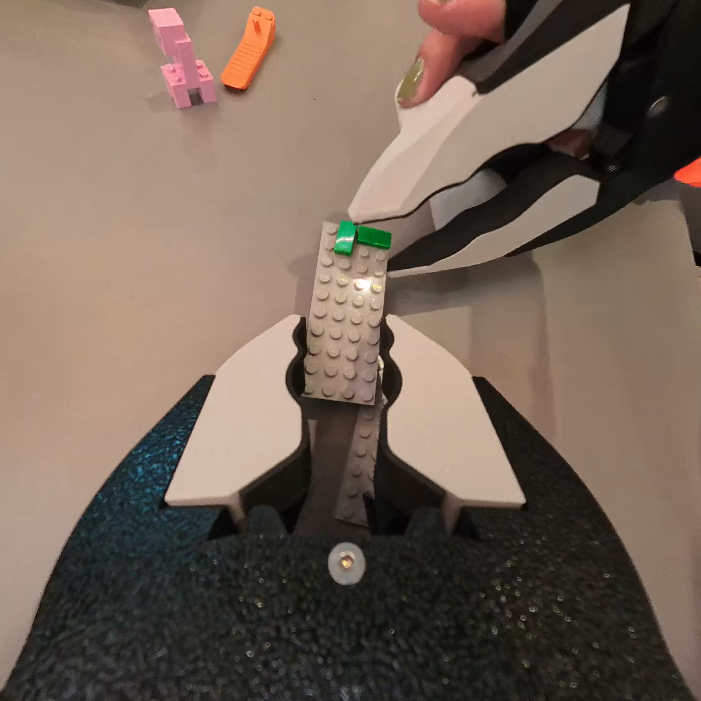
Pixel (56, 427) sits 12.3 centimeters from the camera.
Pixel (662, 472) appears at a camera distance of 17.5 centimeters.
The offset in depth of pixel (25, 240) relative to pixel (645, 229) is -9.5 centimeters.
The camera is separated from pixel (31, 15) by 18.1 centimeters.
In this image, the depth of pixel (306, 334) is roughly 13.4 centimeters.
